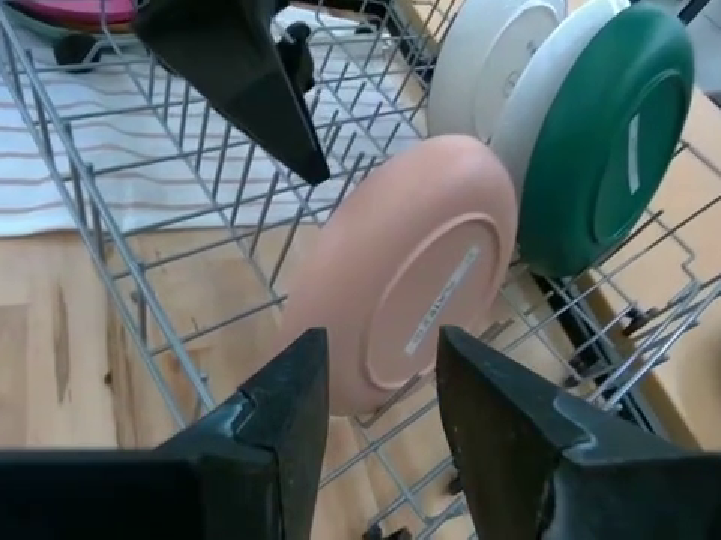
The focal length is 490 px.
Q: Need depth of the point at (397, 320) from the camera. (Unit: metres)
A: ~0.252 m
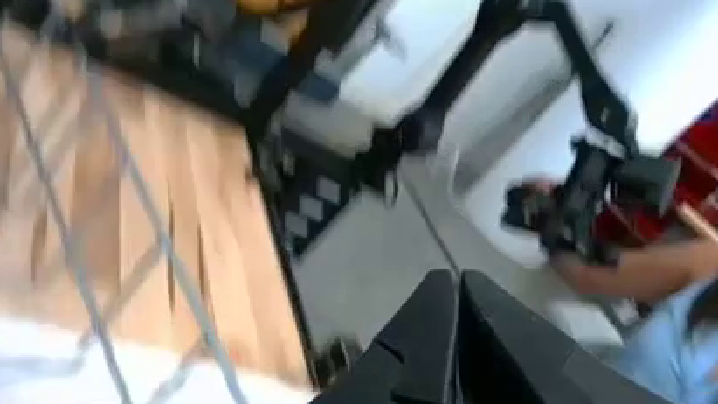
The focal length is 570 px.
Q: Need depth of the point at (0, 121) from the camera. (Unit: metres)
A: ~0.542 m
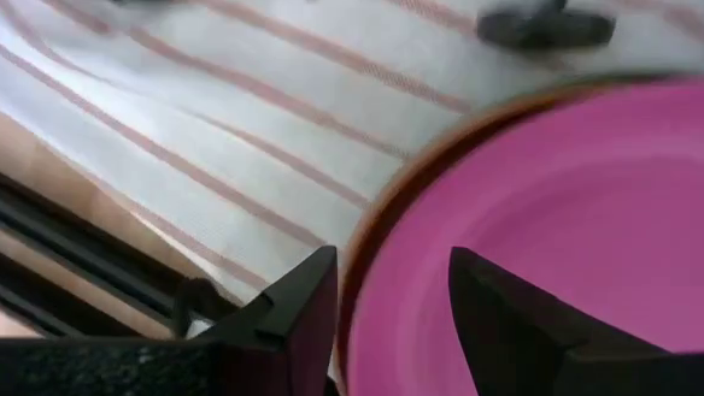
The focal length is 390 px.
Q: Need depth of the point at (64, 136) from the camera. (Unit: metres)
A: ~0.214 m
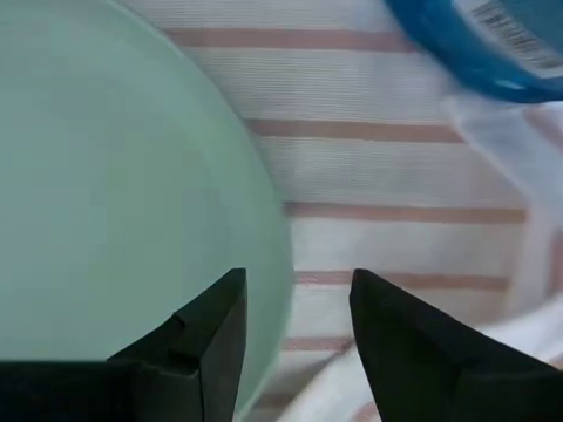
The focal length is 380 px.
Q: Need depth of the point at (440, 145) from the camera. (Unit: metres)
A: ~0.154 m
